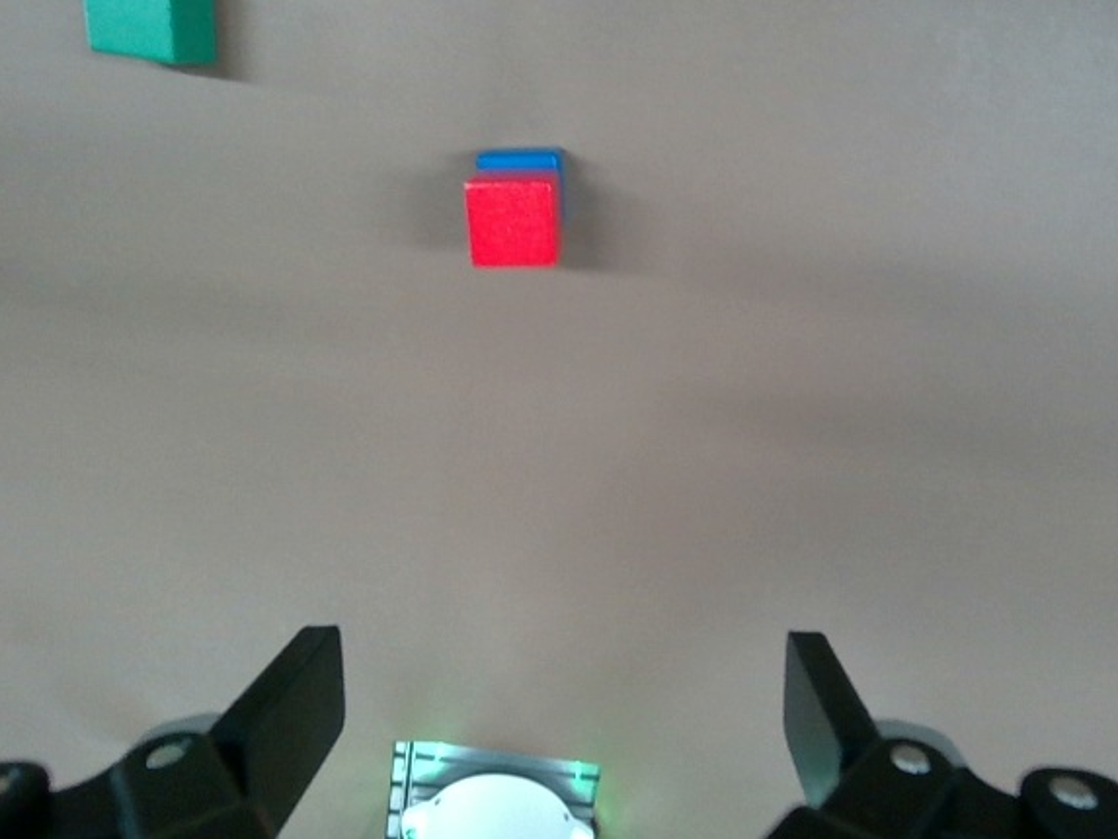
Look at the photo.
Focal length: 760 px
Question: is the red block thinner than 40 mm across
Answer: No

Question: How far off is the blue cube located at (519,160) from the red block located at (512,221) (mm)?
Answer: 57 mm

